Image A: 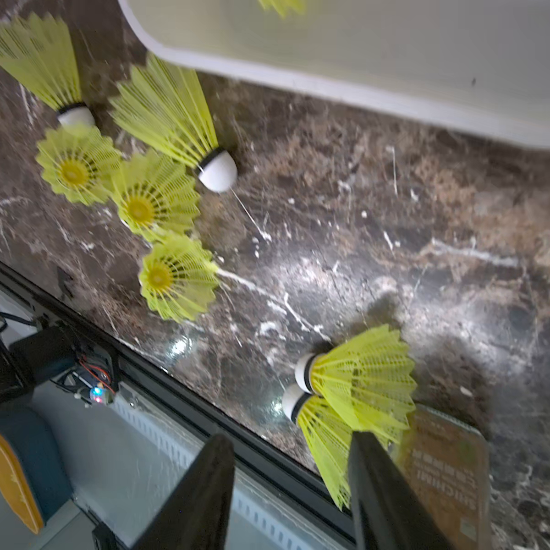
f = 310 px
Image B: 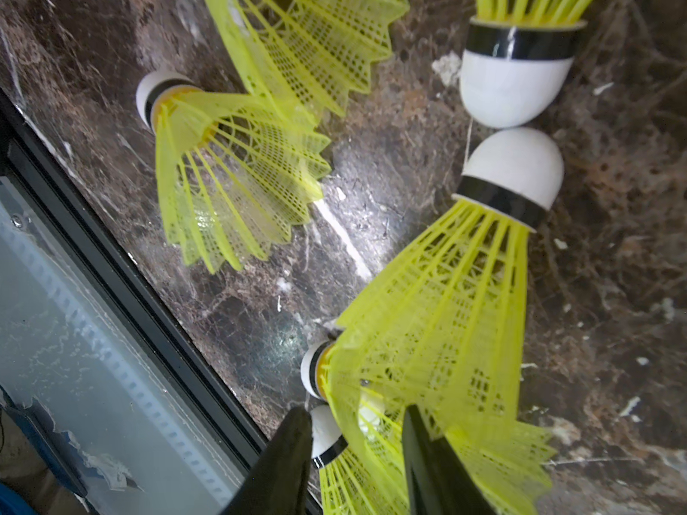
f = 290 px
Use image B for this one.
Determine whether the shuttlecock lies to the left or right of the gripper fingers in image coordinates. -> right
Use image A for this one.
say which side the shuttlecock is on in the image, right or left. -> left
